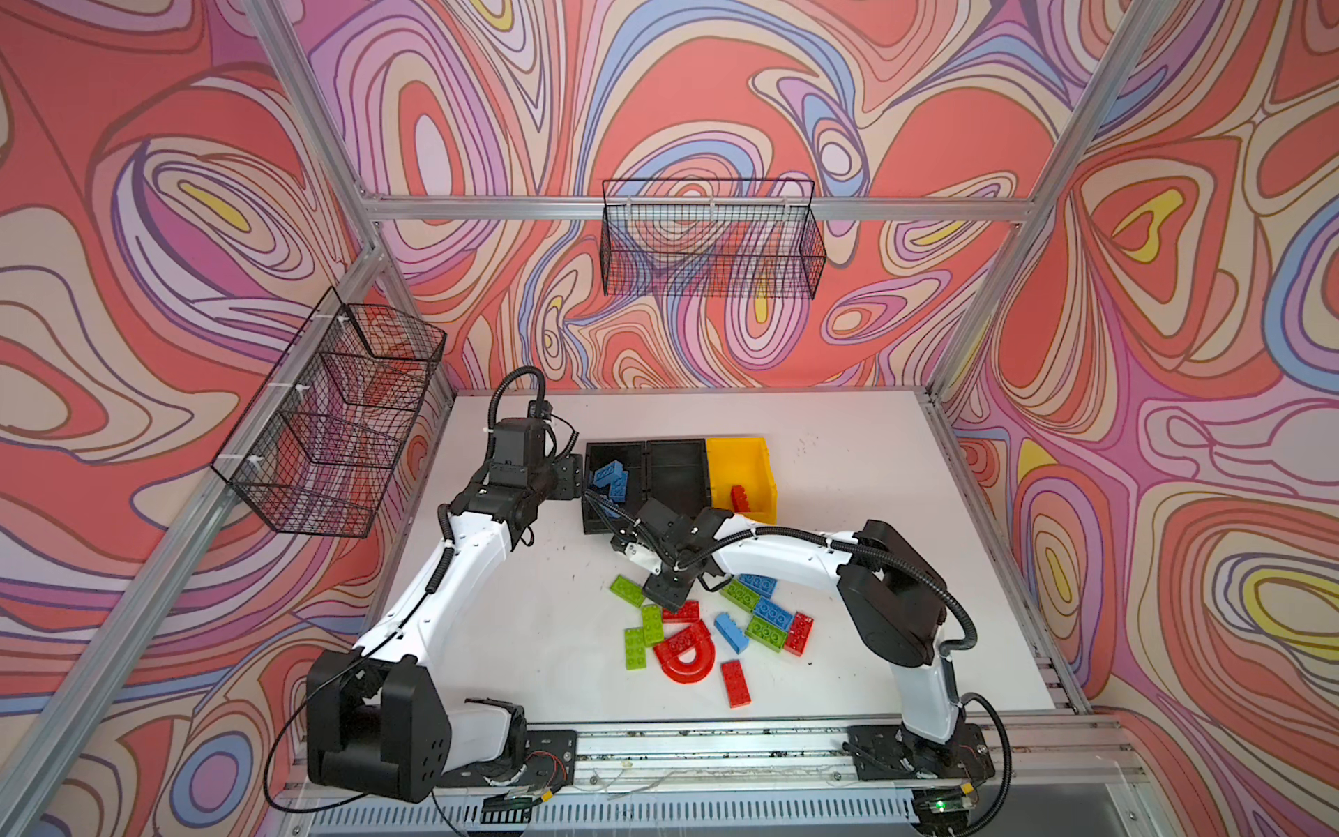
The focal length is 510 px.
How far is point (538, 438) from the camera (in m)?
0.657
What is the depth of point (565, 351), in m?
1.196
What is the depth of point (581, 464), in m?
0.783
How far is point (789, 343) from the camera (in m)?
1.197
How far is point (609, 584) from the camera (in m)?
0.914
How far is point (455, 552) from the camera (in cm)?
51.2
